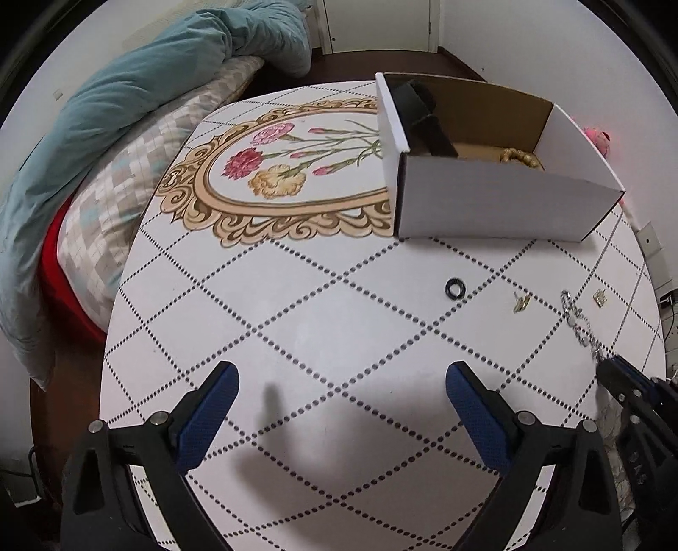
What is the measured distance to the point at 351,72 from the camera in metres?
1.20

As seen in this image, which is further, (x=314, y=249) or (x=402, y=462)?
(x=314, y=249)

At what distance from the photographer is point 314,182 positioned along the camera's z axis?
19.9cm

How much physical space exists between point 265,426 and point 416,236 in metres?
0.15

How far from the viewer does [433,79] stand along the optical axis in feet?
0.49

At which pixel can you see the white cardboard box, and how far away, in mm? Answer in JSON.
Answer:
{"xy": [487, 208], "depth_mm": 134}

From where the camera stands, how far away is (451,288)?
0.15 metres

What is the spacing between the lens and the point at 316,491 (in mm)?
113

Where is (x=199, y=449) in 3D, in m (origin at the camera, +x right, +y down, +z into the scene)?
(-0.050, 0.056, 0.069)

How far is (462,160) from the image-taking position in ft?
0.34

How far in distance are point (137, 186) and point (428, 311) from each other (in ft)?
1.21

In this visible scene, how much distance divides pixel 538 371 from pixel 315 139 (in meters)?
0.27

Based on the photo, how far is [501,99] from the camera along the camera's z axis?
15.1 cm

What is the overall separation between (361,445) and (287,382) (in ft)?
0.18

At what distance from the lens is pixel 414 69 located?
3.876 feet

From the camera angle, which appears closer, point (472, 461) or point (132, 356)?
point (472, 461)

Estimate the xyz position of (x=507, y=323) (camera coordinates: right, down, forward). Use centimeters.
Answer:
(10.4, 2.2, 13.8)

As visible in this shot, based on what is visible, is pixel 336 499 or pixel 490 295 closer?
pixel 336 499

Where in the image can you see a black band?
(423,119)
